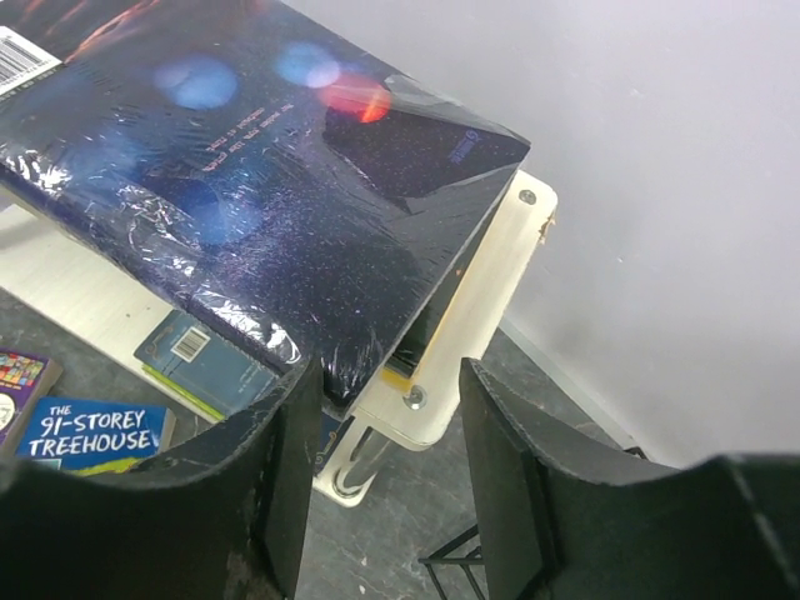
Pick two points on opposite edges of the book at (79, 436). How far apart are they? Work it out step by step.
Actual size ≈ 13.5 cm
Edge pixels: (24, 431), (167, 444)
Apparent size = √((167 - 24)² + (444 - 431)²) = 144 px
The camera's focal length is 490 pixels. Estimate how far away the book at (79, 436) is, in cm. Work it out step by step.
Depth = focal length × actual size / apparent size = 490 × 13.5 / 144 = 45.9 cm
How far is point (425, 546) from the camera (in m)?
0.529
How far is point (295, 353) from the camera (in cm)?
15.5
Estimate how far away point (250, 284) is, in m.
0.163
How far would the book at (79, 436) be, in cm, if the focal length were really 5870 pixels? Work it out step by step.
Depth = focal length × actual size / apparent size = 5870 × 13.5 / 144 = 550.3 cm
